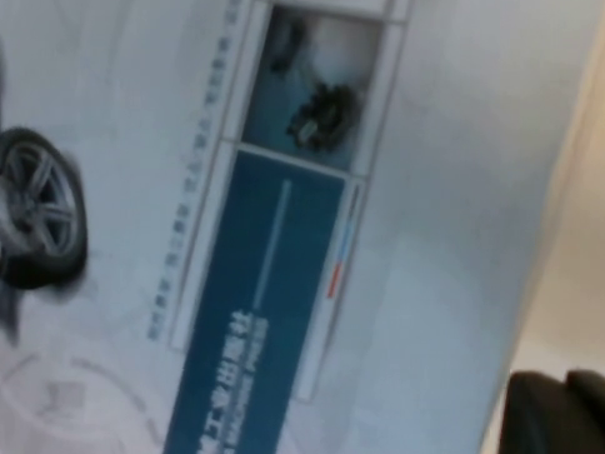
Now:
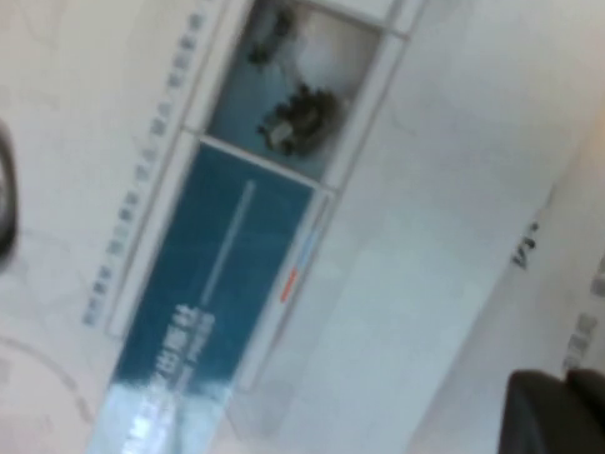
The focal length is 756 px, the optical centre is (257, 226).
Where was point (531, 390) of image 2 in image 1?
on the gripper
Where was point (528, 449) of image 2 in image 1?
on the gripper
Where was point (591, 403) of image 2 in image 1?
on the gripper
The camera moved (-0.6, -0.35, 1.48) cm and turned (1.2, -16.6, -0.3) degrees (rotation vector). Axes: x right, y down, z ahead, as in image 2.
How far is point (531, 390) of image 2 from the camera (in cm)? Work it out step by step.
Match in image 1: it moves with the camera, so can't triangulate
Depth ≈ 10.7 cm
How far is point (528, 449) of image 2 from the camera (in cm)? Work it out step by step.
Match in image 1: it moves with the camera, so can't triangulate
Depth ≈ 10.2 cm
